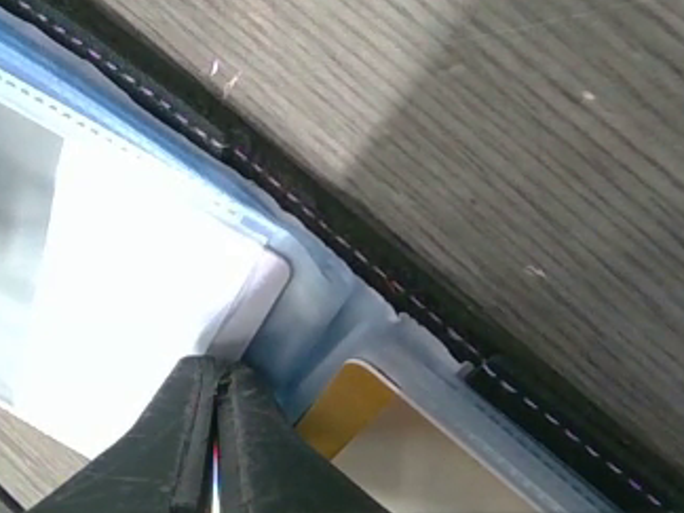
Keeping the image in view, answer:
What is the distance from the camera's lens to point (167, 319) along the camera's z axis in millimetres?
141

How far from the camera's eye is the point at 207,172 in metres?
0.118

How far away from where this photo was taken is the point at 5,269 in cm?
14.7

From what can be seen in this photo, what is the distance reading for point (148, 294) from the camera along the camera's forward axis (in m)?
0.138

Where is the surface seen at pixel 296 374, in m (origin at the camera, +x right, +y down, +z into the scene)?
(-0.007, 0.017, 0.134)

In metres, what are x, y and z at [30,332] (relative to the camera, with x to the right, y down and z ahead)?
(-0.056, 0.014, 0.158)

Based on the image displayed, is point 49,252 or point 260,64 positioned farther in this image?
point 49,252

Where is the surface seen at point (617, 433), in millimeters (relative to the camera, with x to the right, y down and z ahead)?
(33, 21, 114)

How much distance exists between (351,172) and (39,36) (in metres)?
0.047

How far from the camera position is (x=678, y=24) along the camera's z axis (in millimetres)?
82

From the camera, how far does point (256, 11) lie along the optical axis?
10.5 centimetres

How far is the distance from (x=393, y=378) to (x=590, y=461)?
0.025 m

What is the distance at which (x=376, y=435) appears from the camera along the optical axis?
12.2 centimetres

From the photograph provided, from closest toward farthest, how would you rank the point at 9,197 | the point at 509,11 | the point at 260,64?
the point at 509,11, the point at 260,64, the point at 9,197

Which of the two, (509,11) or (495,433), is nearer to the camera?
(509,11)

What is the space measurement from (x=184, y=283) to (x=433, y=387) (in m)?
0.041

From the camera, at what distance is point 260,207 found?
0.389ft

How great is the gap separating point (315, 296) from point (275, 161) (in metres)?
0.019

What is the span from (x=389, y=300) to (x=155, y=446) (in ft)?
0.115

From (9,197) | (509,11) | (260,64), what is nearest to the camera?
(509,11)

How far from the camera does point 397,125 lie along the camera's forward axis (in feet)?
0.343

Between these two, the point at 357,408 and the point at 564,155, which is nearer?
the point at 564,155

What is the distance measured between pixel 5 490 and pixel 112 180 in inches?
7.07
